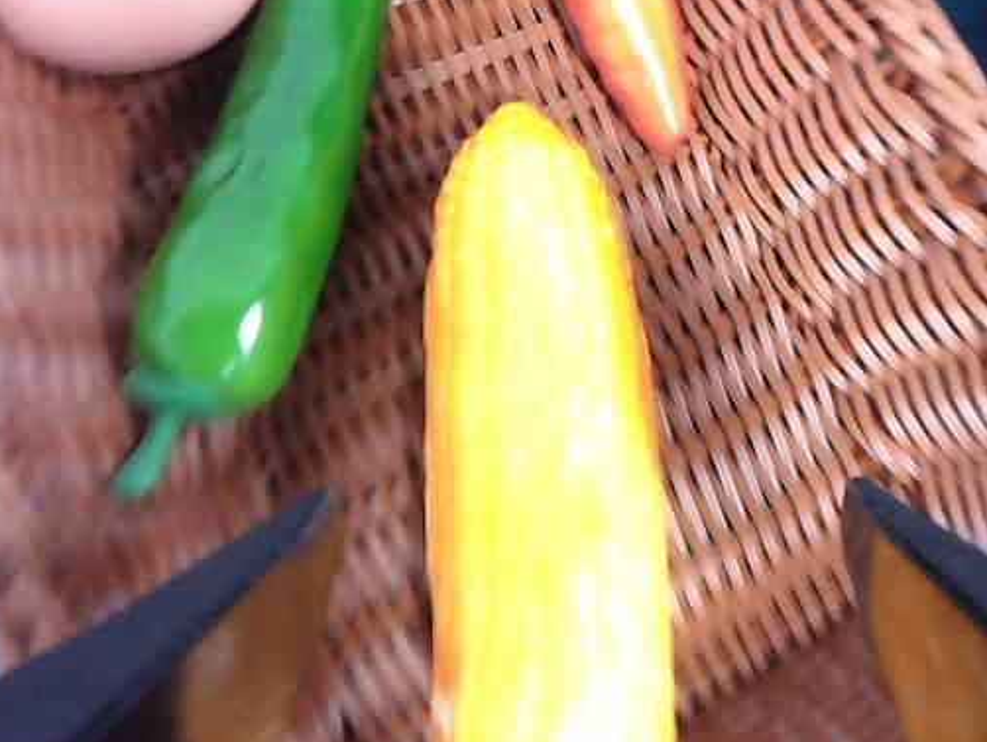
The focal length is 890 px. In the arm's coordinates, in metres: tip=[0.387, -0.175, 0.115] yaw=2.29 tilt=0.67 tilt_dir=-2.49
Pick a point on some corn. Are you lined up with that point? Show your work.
Corn: at (543, 471)
Going straight down, the gripper lands at: (590, 524)
Offset right in the picture ≈ -0.009 m
Offset up in the picture ≈ 0.009 m
Picture right, in the arm's axes = (cos(yaw), sin(yaw)) = (cos(2.29), sin(2.29)) = (-0.659, 0.752)
Picture up, in the arm's axes = (-sin(yaw), cos(yaw)) = (-0.752, -0.659)
Move = offset right · picture right + offset up · picture up = -0.009 · (-0.659, 0.752) + 0.009 · (-0.752, -0.659) = (-0.001, -0.013) m
Goal = tip + move = (0.387, -0.175) + (-0.001, -0.013) = (0.386, -0.188) m
Length of the move = √((-0.001)² + (-0.013)²) = 0.013 m
Lined up (within 0.02 m)? 0.013 < 0.02, so yes
